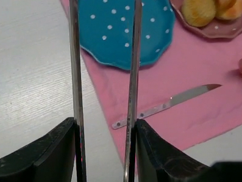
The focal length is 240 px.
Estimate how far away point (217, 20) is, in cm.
48.5
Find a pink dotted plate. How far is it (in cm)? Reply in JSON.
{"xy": [216, 33], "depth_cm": 48.0}
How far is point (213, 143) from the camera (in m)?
0.454
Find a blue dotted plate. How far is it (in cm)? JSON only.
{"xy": [119, 17], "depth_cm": 45.1}
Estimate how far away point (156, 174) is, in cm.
7.6
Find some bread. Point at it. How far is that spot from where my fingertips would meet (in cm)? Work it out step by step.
Where the fingertips would meet: at (105, 123), depth ≈ 14.9 cm
Bread: at (198, 8), depth ≈ 43.6 cm
Forward = object depth - fingertip depth = 43.6 - 14.9 = 28.7 cm
Right of the fingertips ≈ 16.0 cm
Down from the fingertips ≈ -17.7 cm
Straight-line distance = √(forward² + right² + down²) = √(28.7² + 16.0² + (-17.7)²) = 37.3 cm
